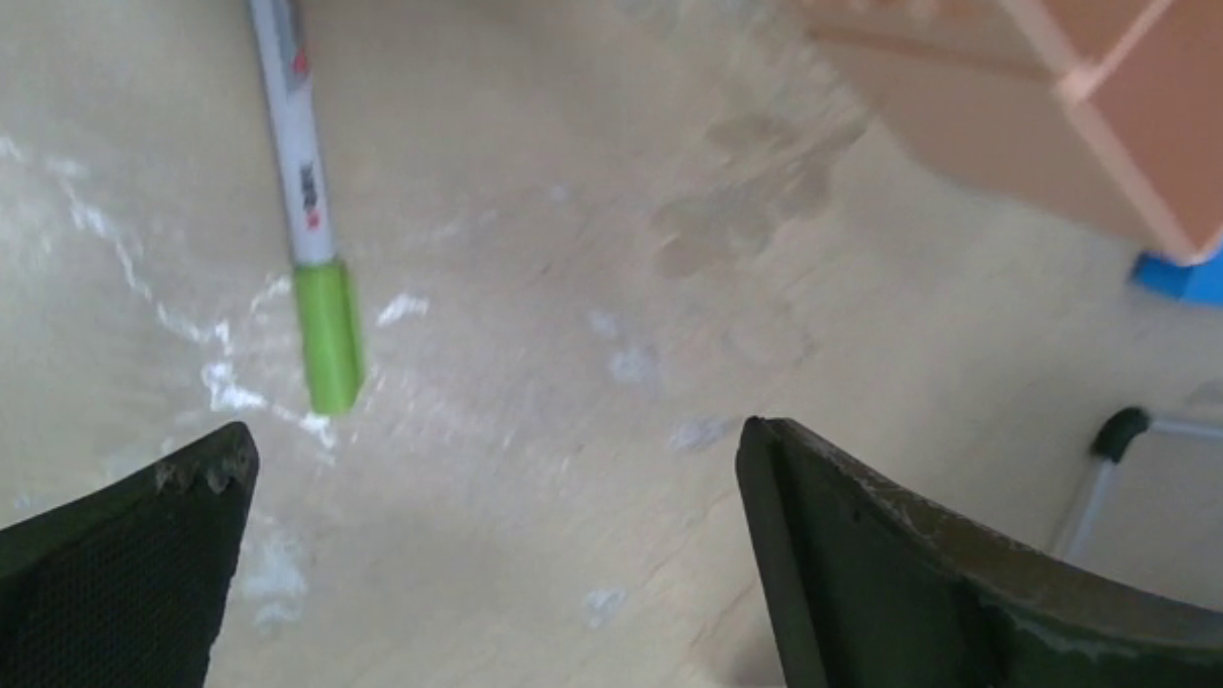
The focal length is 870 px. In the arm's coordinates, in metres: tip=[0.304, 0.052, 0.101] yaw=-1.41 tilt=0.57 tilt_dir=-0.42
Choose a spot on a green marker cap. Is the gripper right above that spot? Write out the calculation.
Green marker cap: at (323, 287)
Going straight down, the gripper lands at: (416, 270)
Offset right in the picture: about -0.024 m
Offset up in the picture: about 0.001 m
Picture right, in the arm's axes = (cos(yaw), sin(yaw)) = (cos(-1.41), sin(-1.41)) = (0.160, -0.987)
Picture up, in the arm's axes = (-sin(yaw), cos(yaw)) = (0.987, 0.160)
Move = offset right * picture right + offset up * picture up = -0.024 * (0.160, -0.987) + 0.001 * (0.987, 0.160) = (-0.003, 0.024) m
Target = tip + move = (0.304, 0.052) + (-0.003, 0.024) = (0.301, 0.076) m
Distance to move = sqrt((-0.003)^2 + 0.024^2) = 0.024 m
Lined up (within 0.02 m)? 0.024 >= 0.02, so no
